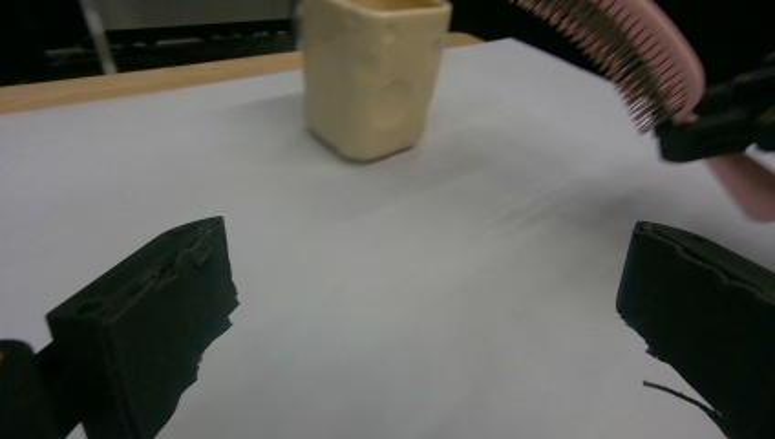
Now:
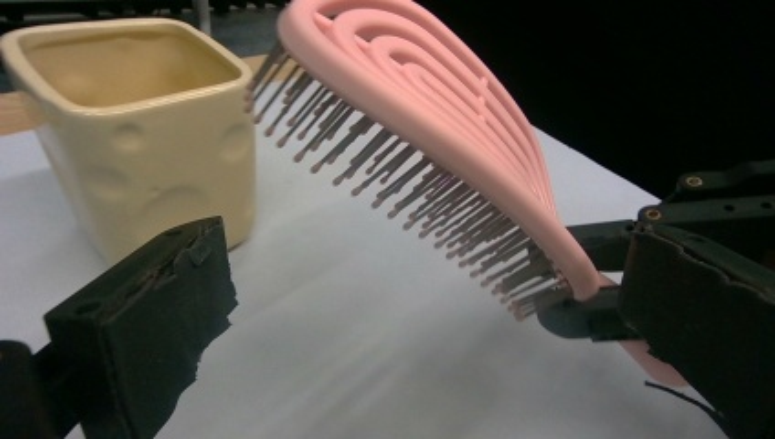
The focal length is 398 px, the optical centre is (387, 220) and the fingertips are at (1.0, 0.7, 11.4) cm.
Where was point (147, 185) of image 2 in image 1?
[386, 72]
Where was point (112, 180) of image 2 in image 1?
[370, 65]
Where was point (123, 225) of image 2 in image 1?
[363, 104]
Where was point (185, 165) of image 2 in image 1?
[407, 63]
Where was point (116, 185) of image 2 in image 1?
[370, 69]
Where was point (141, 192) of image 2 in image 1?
[382, 77]
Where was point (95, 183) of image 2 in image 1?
[359, 67]
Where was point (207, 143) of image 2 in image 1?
[421, 49]
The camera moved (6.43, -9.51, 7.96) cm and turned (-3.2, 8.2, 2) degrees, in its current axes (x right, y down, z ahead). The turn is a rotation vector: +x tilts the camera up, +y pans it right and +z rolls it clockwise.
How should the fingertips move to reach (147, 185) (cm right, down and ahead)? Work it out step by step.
Match in image 1: (386, 72)
Lens distortion: small
With the camera's turn undone = (386, 72) rotated by (3.2, -8.2, -2) degrees = (322, 45)
Disparity in x = 322 - 147 = 175 px
Pixels from centre = 322 - 387 = -65 px
Depth = (focal length × move right - pixels from centre × move ahead) / disparity = (398 × 6.43 - (-65) × 7.96) / 175 = (2559.14 - (-517.4)) / 175 = 3076.54 / 175 = 17.6 cm
Right of the camera = (x - centre x) × depth / focal length = (147 - 387) × 17.6 / 398 = -10.6 cm
Down from the camera = (y - centre y) × depth / focal length = (185 - 220) × 17.6 / 398 = -1.5 cm
Offset = (right, down, depth) - fingertips = (-10.6, -1.5, 17.6) - (1.0, 0.7, 11.4) = (-11.6, -2.2, 6.2) cm
Between the fingers? no
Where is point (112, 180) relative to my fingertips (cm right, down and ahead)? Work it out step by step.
Match in image 1: (370, 65)
Lens distortion: small
With the camera's turn undone = (370, 65) rotated by (3.2, -8.2, -2) degrees = (305, 37)
Disparity in x = 305 - 112 = 193 px
Pixels from centre = 305 - 387 = -82 px
Depth = (focal length × move right - pixels from centre × move ahead) / disparity = (398 × 6.43 - (-82) × 7.96) / 193 = (2559.14 - (-652.72)) / 193 = 3211.86 / 193 = 16.6 cm
Right of the camera = (x - centre x) × depth / focal length = (112 - 387) × 16.6 / 398 = -11.5 cm
Down from the camera = (y - centre y) × depth / focal length = (180 - 220) × 16.6 / 398 = -1.7 cm
Offset = (right, down, depth) - fingertips = (-11.5, -1.7, 16.6) - (1.0, 0.7, 11.4) = (-12.5, -2.4, 5.2) cm
Between the fingers? no
